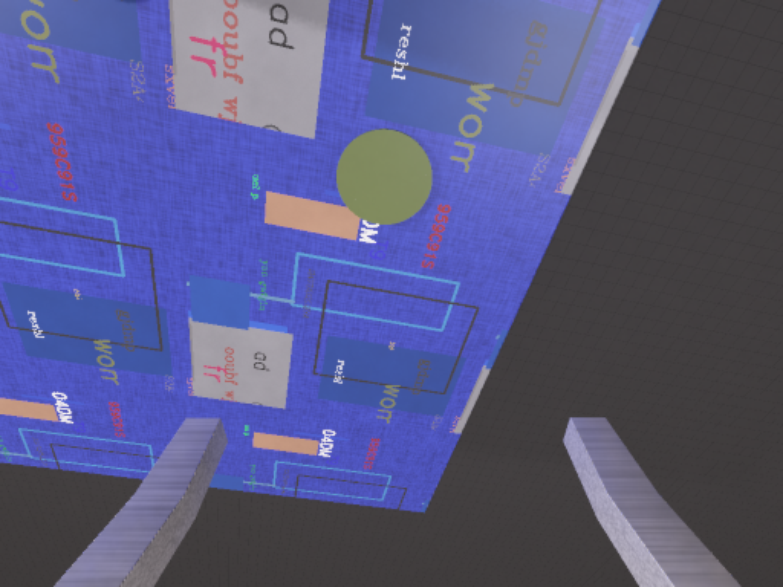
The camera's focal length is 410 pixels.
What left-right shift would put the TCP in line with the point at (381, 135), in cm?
1.1 centimetres left

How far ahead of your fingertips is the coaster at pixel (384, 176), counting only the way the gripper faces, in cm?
28.7 centimetres

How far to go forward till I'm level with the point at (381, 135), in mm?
286 millimetres

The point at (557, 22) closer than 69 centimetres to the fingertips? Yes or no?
yes

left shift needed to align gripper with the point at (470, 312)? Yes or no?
no

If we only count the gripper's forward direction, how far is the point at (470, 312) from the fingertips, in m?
0.298 metres

